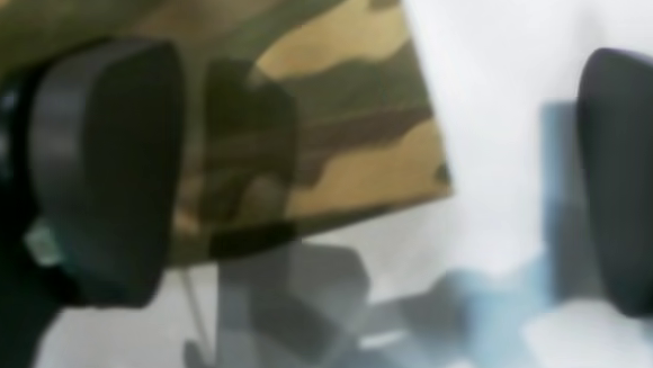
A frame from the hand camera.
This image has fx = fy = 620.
Looking through the camera, the surface at column 320, row 187 is about 132 mm away.
As far as I can tell, the surface at column 226, row 250 is 145 mm from the camera.
Along the optical axis, the surface at column 216, row 229 is offset behind the surface at column 650, row 286 by 69 mm.
Taking depth into account, the surface at column 226, row 250 and the surface at column 216, row 229 are 6 mm apart.
The depth of the surface at column 526, row 247 is 121 mm.
The surface at column 318, row 196 is at a depth of 133 mm.
The surface at column 492, row 217 is at a depth of 121 mm.
